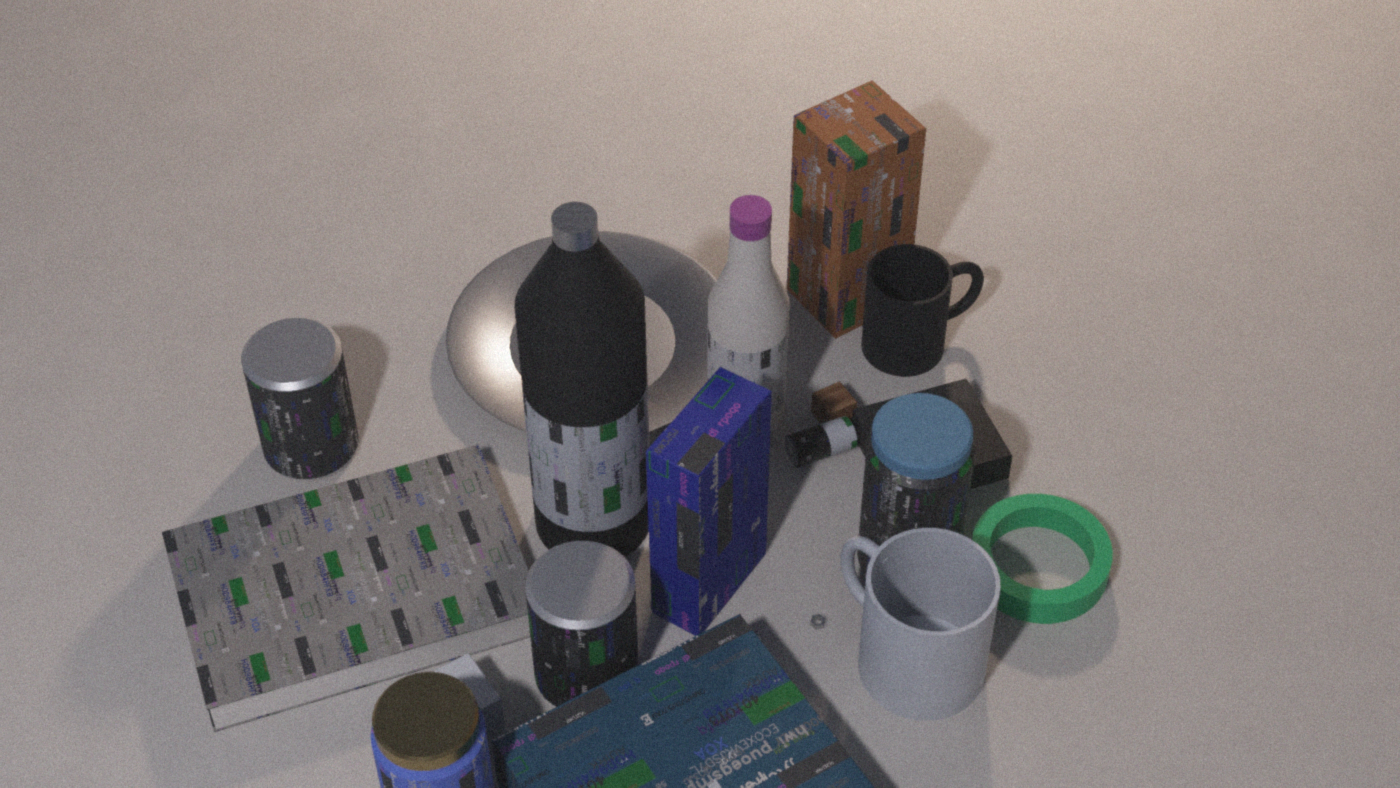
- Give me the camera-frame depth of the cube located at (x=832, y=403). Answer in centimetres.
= 162
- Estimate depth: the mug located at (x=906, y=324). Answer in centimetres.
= 163
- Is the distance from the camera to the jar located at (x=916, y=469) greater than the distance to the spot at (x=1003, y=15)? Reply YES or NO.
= NO
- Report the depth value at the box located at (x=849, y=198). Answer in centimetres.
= 159
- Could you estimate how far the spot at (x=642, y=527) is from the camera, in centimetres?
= 155
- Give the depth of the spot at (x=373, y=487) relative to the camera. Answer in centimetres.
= 156
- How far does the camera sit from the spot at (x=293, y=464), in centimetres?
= 159
